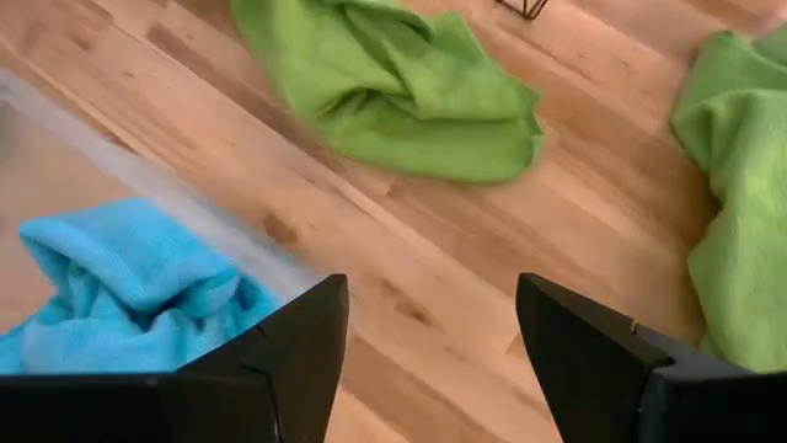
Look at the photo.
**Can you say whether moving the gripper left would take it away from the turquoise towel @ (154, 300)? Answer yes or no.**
No

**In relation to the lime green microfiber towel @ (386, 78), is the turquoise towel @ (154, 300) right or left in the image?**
Left

